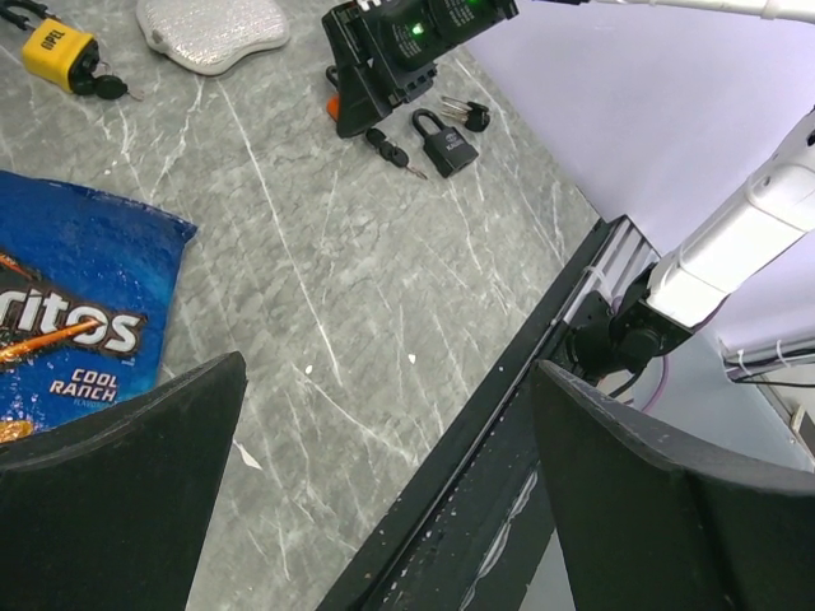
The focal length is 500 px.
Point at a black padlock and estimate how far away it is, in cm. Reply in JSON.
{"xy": [451, 153], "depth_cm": 58.1}
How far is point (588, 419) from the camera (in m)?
0.098
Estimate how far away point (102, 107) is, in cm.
41.1
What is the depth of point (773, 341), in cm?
75.0
